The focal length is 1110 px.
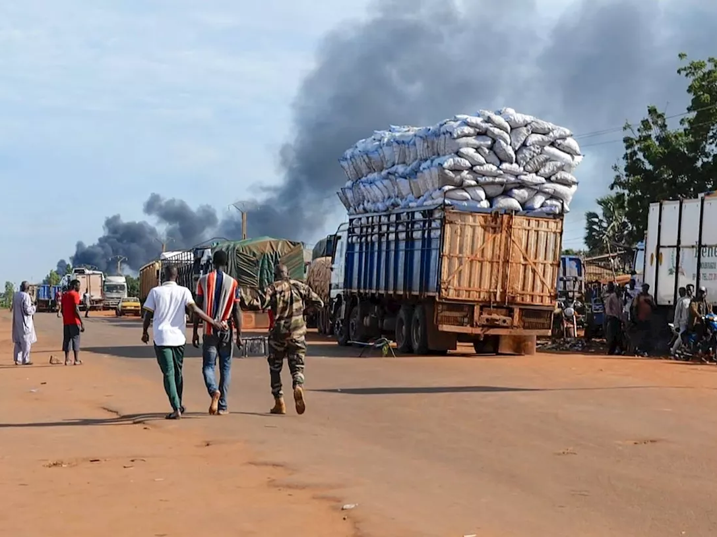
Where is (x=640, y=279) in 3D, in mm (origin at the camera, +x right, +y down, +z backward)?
(7088, 282, -28031)

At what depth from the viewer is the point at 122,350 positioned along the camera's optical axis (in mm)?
26138

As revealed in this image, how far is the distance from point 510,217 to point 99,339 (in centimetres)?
1542

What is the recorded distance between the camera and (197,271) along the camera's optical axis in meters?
42.7

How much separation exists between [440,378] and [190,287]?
28.5 meters

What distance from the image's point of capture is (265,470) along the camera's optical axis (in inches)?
344

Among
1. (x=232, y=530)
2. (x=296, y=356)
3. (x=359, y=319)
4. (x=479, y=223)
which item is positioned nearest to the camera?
(x=232, y=530)

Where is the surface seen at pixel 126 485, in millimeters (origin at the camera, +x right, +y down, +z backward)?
(-1688, 1582, -8060)

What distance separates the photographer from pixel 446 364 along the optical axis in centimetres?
2023

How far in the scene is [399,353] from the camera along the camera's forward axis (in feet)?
77.6

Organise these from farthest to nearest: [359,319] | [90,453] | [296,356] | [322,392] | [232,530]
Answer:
[359,319] → [322,392] → [296,356] → [90,453] → [232,530]

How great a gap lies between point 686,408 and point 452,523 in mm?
7065

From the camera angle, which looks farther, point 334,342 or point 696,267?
point 334,342

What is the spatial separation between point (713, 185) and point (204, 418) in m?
31.4

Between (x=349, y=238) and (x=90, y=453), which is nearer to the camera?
(x=90, y=453)

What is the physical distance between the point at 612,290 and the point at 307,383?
11397 mm

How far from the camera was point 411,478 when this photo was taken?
328 inches

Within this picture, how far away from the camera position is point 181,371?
38.9ft

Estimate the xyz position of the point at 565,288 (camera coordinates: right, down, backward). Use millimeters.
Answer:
(6447, 616, -34706)

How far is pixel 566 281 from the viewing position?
35.0 meters

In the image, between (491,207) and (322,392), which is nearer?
(322,392)

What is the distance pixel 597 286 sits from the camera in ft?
122

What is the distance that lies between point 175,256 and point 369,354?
3401 centimetres
